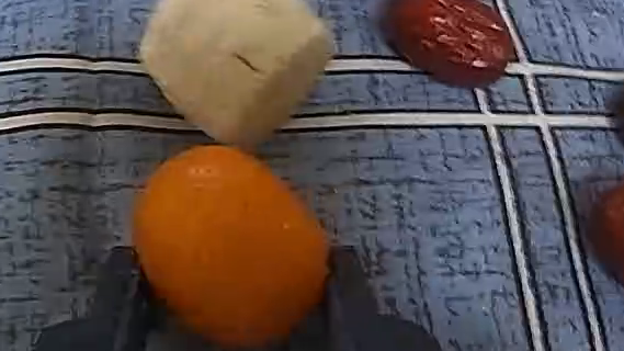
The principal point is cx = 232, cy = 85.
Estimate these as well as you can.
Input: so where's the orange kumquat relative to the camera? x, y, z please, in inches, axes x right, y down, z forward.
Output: (0.0, 1.0, 4.1)
